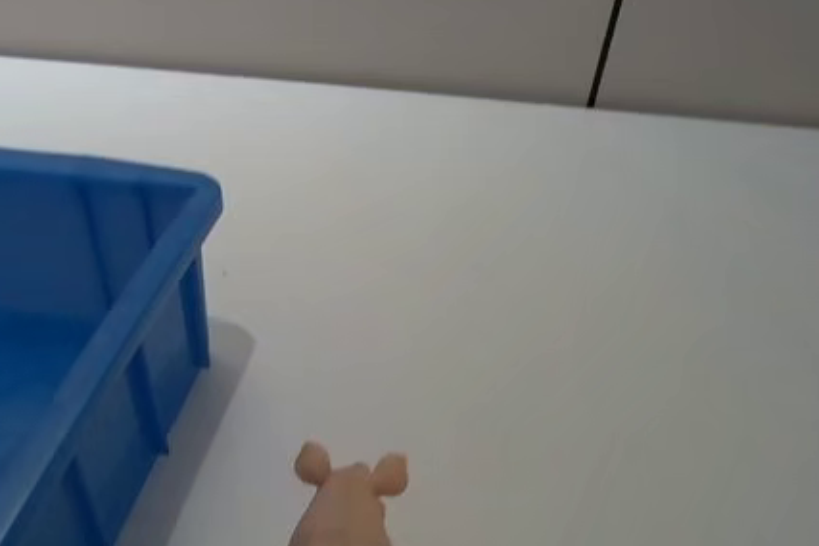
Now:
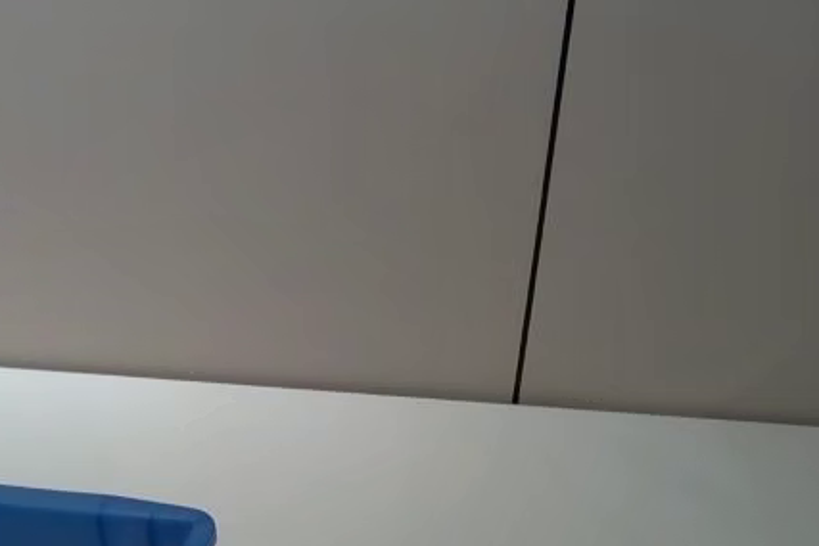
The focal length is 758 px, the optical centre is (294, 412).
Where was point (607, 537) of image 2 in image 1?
[686, 254]
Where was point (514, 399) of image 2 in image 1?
[590, 102]
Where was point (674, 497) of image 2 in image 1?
[772, 215]
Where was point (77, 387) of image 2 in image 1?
[73, 79]
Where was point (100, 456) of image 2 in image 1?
[98, 152]
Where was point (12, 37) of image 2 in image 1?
out of view
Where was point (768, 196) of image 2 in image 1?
out of view
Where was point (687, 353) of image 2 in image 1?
[818, 42]
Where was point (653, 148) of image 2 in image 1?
out of view
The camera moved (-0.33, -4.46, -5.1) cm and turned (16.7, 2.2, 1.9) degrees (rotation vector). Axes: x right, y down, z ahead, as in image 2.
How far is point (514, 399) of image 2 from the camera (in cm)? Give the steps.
Match in image 1: (590, 102)
Lens distortion: small
Without the rotation = (590, 102) rotated by (-16.7, -2.2, -1.9) degrees = (531, 333)
Parallax in y = 333 - 399 = -66 px
Pixels from centre = 333 - 412 = -79 px
Depth = (focal length · move down - pixels from centre · move ahead) / parallax = (758 · (-4.46) - (-79) · (-5.1)) / (-66) = (-3380.68 - 402.9) / (-66) = -3783.58 / (-66) = 57.3 cm
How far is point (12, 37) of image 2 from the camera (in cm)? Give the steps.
Match in image 1: out of view, so can't triangulate
Estimated depth ≈ 49.5 cm
